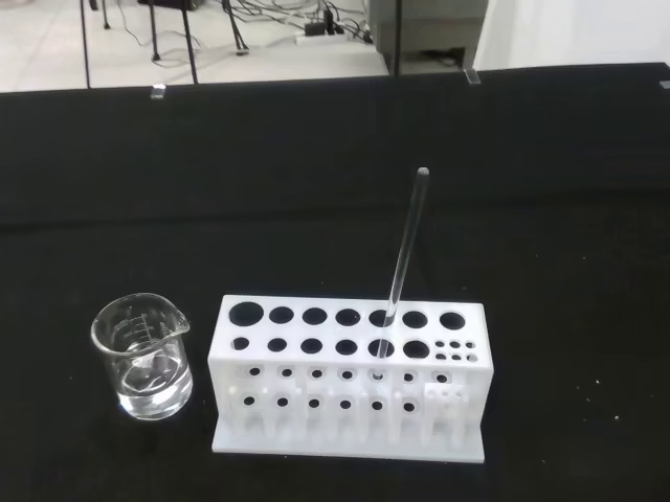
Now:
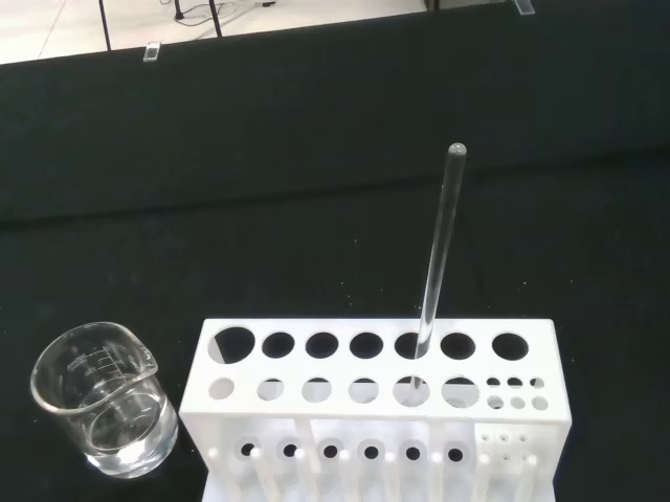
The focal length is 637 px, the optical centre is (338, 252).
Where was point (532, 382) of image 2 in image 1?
[467, 344]
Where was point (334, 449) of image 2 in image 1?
[317, 401]
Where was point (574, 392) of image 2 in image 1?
[498, 367]
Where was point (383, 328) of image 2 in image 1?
[361, 306]
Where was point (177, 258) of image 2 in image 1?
[186, 259]
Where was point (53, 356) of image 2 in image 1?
[110, 314]
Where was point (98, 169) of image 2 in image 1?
[116, 185]
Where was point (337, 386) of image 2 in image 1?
[327, 344]
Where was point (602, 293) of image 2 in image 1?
[523, 298]
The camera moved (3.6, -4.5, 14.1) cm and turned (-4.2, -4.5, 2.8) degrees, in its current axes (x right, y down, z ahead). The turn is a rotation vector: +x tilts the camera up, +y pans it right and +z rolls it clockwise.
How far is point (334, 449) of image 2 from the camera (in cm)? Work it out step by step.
Match in image 1: (317, 401)
Lens distortion: small
Corrected for the turn = (317, 401) rotated by (4.2, 4.5, -2.8) degrees = (373, 352)
Shift in y = 352 - 449 = -97 px
Pixels from centre = 352 - 252 = 100 px
Depth = (focal length × move down - pixels from centre × move ahead) / shift = (637 × (-4.5) - 100 × 14.1) / (-97) = (-2866.5 - 1410) / (-97) = -4276.5 / (-97) = 44.1 cm
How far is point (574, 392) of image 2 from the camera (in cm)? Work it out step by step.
Match in image 1: (498, 367)
Lens distortion: small
Corrected for the turn = (498, 367) rotated by (4.2, 4.5, -2.8) degrees = (555, 312)
Shift in y = 312 - 392 = -80 px
Pixels from centre = 312 - 252 = 60 px
Depth = (focal length × move down - pixels from centre × move ahead) / shift = (637 × (-4.5) - 60 × 14.1) / (-80) = (-2866.5 - 846) / (-80) = -3712.5 / (-80) = 46.4 cm
